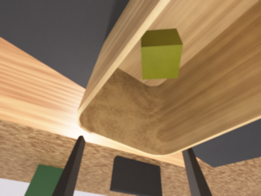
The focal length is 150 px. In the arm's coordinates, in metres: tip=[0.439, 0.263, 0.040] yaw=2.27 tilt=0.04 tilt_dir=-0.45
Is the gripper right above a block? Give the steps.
Block: at (160, 53)
Going straight down, the gripper lands at: (135, 82)
Error right in the image: about 0.019 m
Error up in the image: about 0.055 m
Image right, in the arm's axes = (cos(yaw), sin(yaw)) = (cos(2.27), sin(2.27)) = (-0.644, 0.765)
Image up, in the arm's axes = (-sin(yaw), cos(yaw)) = (-0.765, -0.644)
Move = error right * image right + error up * image up = 0.019 * (-0.644, 0.765) + 0.055 * (-0.765, -0.644) = (-0.054, -0.021) m
New position = tip + move = (0.439, 0.263) + (-0.054, -0.021) = (0.385, 0.242) m
Length of the move = sqrt((-0.054)^2 + (-0.021)^2) = 0.058 m
Lined up (within 0.02 m)? 0.058 >= 0.02, so no
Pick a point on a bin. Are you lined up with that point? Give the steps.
Bin: at (200, 87)
Going straight down, the gripper lands at: (135, 82)
Error right in the image: about 0.053 m
Error up in the image: about 0.033 m, after correcting for the viewing angle (in raw pixels, the point is below the landing spot)
Image right, in the arm's axes = (cos(yaw), sin(yaw)) = (cos(2.27), sin(2.27)) = (-0.644, 0.765)
Image up, in the arm's axes = (-sin(yaw), cos(yaw)) = (-0.765, -0.644)
Move = error right * image right + error up * image up = 0.053 * (-0.644, 0.765) + 0.033 * (-0.765, -0.644) = (-0.059, 0.019) m
New position = tip + move = (0.439, 0.263) + (-0.059, 0.019) = (0.380, 0.282) m
Length of the move = sqrt((-0.059)^2 + 0.019^2) = 0.062 m
Lined up (within 0.02 m)? 0.062 >= 0.02, so no
